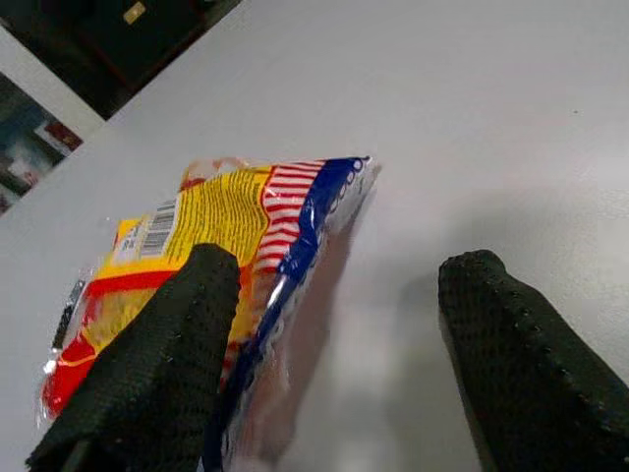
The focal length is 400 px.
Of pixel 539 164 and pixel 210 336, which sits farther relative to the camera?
pixel 539 164

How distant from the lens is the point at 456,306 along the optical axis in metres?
0.09

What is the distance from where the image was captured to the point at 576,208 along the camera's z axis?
3.83 inches

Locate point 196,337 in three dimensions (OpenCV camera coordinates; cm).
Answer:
(-2.1, 1.9, 7.1)

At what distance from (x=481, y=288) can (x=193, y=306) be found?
0.189 ft

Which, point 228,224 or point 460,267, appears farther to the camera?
point 228,224

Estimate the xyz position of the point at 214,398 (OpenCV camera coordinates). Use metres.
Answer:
(-0.021, 0.036, 0.083)

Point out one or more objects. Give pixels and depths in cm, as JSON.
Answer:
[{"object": "snack packet", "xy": [218, 214], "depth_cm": 14.5}]

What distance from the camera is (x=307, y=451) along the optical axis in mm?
91

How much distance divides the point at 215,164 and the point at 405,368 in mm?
125

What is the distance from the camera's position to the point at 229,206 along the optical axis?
0.14 metres

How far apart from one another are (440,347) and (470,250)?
2.8 cm

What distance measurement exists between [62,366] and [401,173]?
5.48 inches

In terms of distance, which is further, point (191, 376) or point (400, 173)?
point (400, 173)

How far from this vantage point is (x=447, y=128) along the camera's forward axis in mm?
136

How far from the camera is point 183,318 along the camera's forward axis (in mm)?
68

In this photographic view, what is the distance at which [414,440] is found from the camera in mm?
83

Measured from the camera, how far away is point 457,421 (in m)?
0.08
